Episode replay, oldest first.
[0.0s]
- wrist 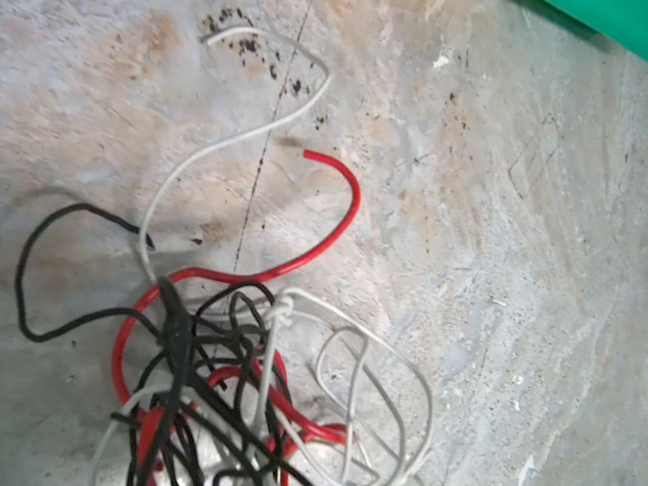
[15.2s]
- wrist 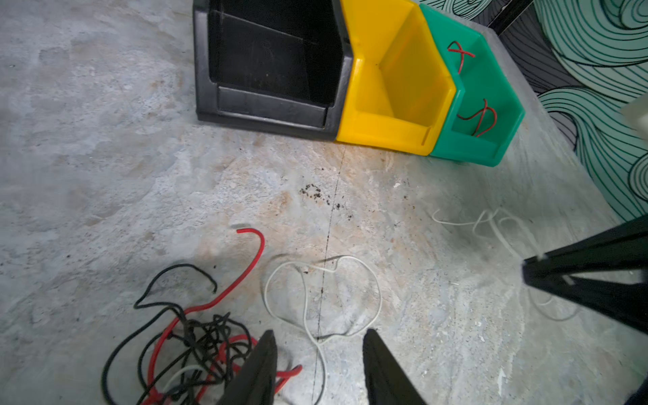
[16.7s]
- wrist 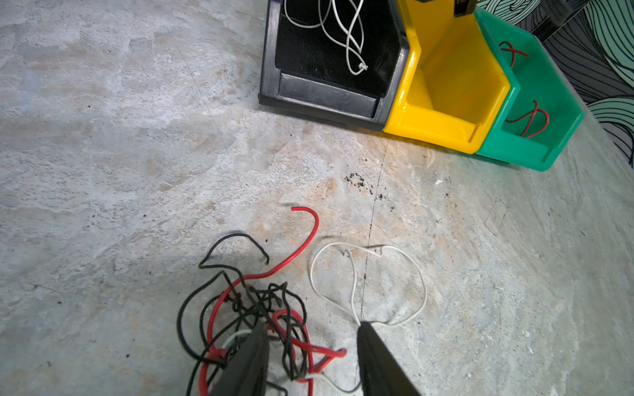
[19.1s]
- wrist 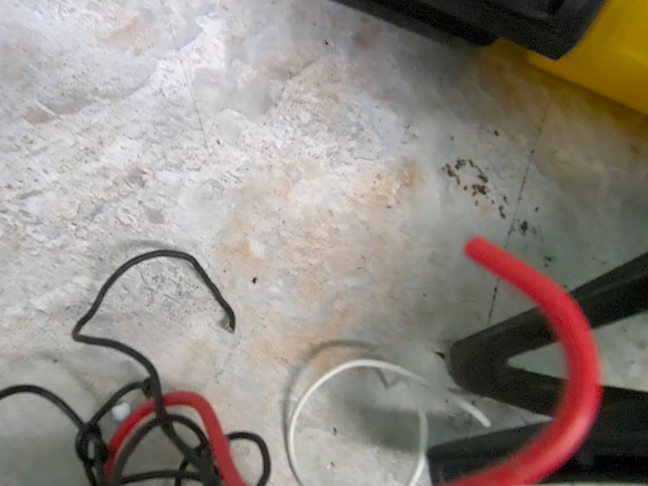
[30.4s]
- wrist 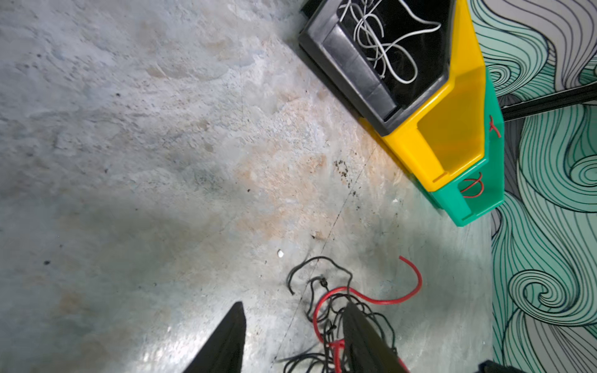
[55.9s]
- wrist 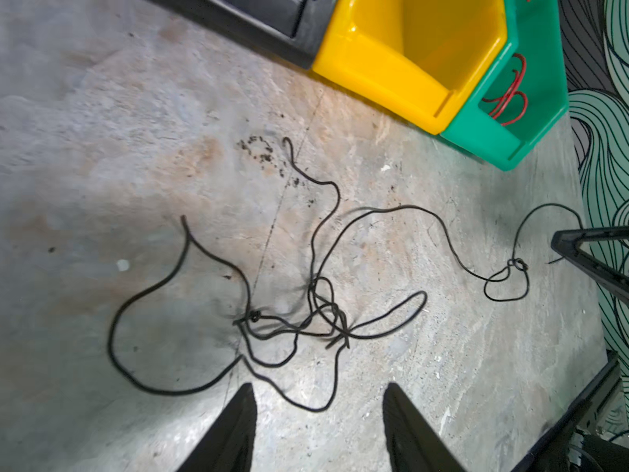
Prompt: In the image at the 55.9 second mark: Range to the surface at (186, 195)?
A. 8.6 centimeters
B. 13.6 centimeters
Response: B. 13.6 centimeters

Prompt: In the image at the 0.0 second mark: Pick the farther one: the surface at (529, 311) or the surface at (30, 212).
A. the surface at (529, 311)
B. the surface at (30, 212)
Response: A. the surface at (529, 311)

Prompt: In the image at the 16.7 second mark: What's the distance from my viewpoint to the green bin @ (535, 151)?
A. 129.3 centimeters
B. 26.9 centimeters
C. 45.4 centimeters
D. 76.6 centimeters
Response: B. 26.9 centimeters

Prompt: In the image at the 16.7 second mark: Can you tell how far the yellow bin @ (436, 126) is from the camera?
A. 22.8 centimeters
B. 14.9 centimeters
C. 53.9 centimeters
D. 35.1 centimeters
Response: A. 22.8 centimeters

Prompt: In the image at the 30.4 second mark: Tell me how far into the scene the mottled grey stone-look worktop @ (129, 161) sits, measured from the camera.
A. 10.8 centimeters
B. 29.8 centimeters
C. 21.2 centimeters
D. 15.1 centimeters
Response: A. 10.8 centimeters

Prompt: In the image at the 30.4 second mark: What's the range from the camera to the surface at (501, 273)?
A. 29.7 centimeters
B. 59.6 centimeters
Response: B. 59.6 centimeters

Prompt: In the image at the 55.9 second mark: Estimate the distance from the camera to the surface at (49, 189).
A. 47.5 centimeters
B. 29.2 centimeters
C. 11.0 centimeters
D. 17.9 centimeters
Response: C. 11.0 centimeters

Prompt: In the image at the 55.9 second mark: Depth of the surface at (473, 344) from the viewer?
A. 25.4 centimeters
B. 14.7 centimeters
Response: A. 25.4 centimeters

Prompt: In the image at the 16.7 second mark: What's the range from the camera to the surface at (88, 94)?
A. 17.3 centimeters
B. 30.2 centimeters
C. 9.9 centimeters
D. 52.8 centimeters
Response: A. 17.3 centimeters

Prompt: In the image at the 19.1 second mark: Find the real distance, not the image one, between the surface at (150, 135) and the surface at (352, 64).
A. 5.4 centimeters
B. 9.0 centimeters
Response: B. 9.0 centimeters

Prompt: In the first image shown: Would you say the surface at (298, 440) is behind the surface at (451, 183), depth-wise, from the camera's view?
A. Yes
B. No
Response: B. No

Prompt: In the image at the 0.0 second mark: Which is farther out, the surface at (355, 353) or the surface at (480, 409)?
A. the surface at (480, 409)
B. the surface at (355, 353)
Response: A. the surface at (480, 409)

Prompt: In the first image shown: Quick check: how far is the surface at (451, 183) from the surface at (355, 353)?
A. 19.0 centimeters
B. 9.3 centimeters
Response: B. 9.3 centimeters

